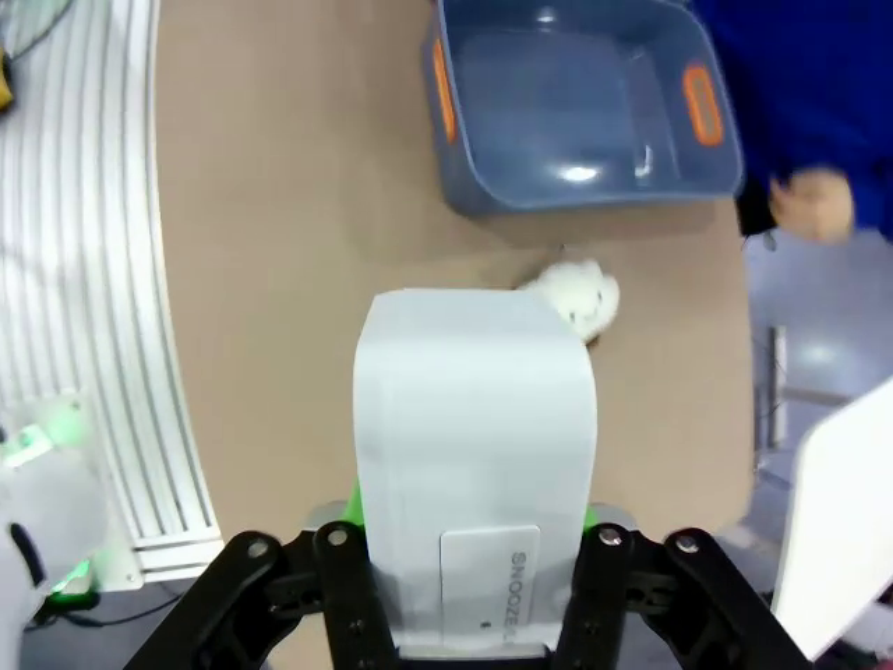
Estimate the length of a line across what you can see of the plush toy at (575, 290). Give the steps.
True size ≈ 6.8 cm
Endpoints: (548, 267), (611, 320)
Size in the image = √((611 − 548)² + (320 − 267)²) = 82 px
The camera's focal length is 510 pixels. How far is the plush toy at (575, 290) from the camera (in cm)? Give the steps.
Distance = focal length × true size ÷ size in the image = 510 × 6.8 ÷ 82 = 42.3 cm
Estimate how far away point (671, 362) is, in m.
0.435
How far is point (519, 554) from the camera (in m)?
0.100
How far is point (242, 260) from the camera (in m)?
0.403
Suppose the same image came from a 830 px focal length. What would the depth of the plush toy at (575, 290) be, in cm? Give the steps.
Distance = focal length × true size ÷ size in the image = 830 × 6.8 ÷ 82 = 68.8 cm
